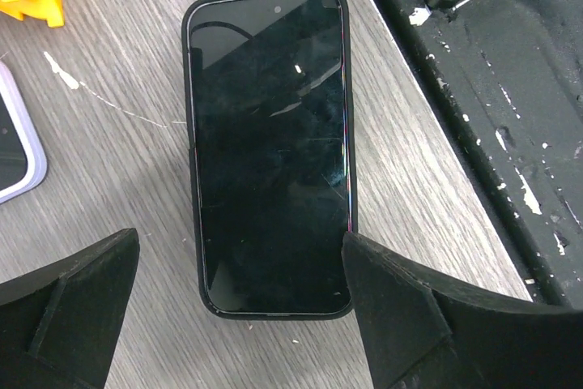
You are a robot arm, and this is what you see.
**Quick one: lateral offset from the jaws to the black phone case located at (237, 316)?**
left by 1mm

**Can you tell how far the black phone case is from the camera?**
170mm

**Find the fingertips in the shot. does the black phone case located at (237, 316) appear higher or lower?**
lower

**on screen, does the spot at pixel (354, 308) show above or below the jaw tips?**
below

